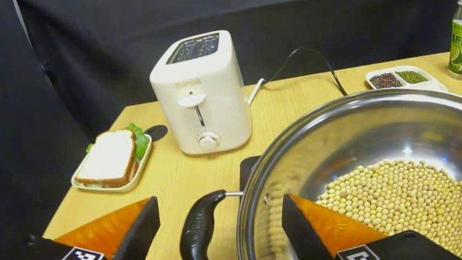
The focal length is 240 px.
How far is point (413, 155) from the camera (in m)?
0.189
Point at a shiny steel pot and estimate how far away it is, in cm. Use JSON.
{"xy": [355, 134], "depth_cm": 20.6}
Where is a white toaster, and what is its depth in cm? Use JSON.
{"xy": [194, 76], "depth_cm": 28.3}
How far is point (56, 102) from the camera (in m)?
0.571
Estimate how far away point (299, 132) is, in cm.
19.1
